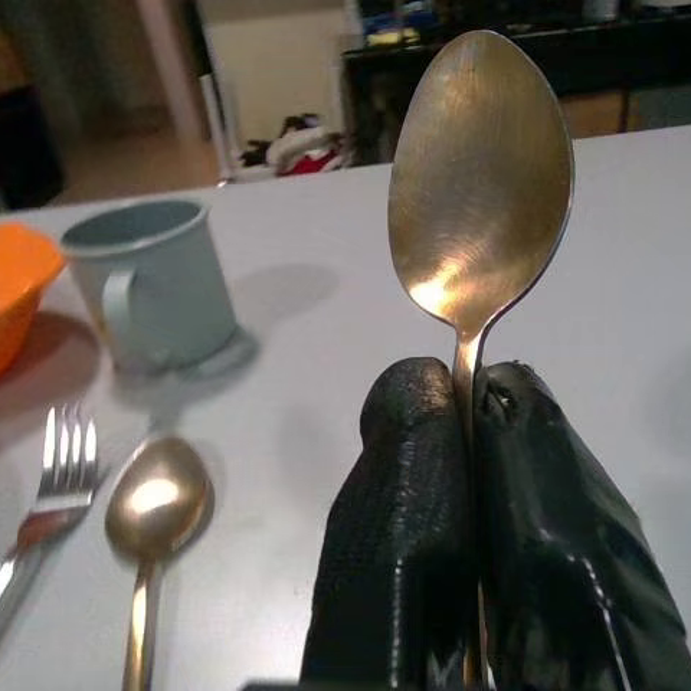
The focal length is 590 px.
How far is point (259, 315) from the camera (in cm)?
38.1
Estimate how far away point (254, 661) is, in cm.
18.6
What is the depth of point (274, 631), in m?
0.195
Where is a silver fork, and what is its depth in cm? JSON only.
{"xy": [43, 490], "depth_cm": 25.1}
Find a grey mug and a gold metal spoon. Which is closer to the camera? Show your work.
Grey mug: pixel (150, 279), depth ≈ 30.0 cm
Gold metal spoon: pixel (480, 187), depth ≈ 11.4 cm
Comparison: 11.4 < 30.0
Closer to the camera: gold metal spoon
